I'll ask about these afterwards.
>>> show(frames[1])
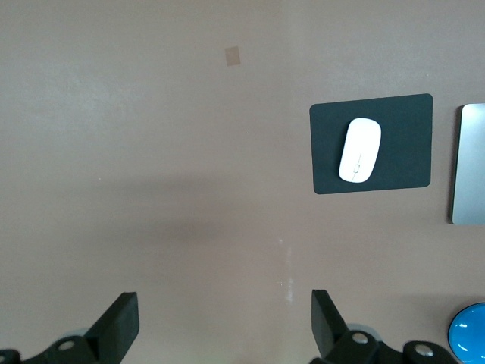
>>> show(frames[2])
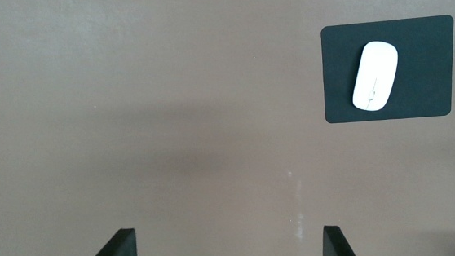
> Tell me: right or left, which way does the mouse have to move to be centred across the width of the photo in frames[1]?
Left.
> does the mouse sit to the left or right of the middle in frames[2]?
Right.
